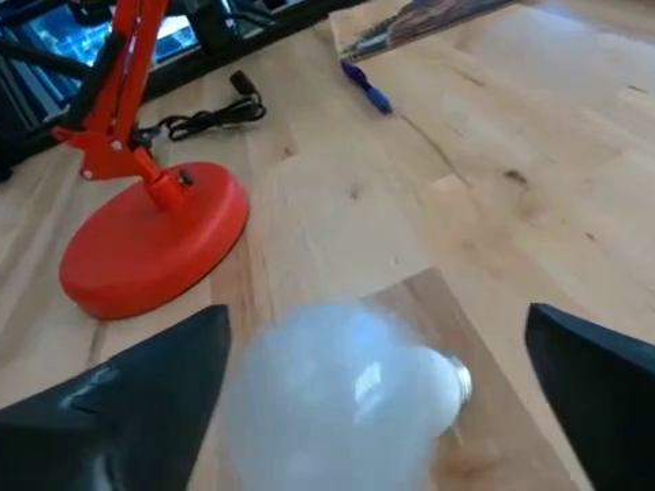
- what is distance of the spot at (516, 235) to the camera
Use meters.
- 0.230 m.
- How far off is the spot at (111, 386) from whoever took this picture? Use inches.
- 2.6 in.
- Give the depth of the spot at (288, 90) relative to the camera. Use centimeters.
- 48.3 cm.
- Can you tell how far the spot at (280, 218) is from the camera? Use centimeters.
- 31.7 cm.
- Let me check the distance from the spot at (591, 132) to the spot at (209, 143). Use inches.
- 13.5 in.
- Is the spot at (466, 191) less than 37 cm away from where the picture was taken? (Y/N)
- Y.
